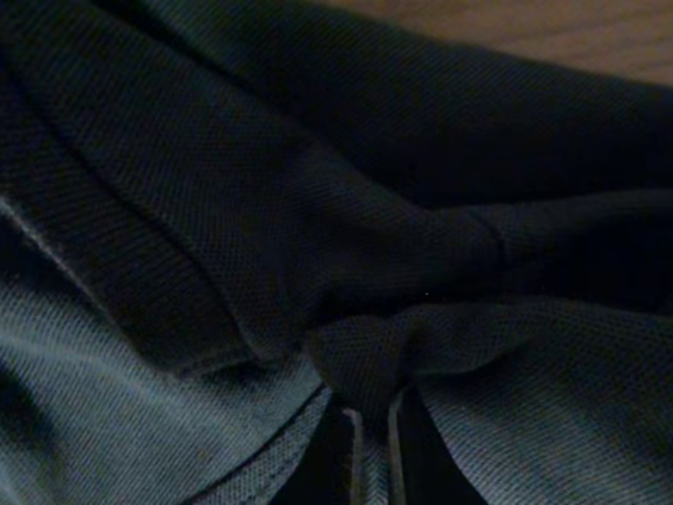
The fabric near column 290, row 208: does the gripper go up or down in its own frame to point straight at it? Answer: Up
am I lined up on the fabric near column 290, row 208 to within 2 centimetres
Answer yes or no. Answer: No
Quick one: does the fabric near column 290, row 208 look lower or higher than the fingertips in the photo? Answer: Higher
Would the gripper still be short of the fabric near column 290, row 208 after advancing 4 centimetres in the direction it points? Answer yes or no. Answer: No
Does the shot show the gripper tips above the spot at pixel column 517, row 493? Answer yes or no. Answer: Yes
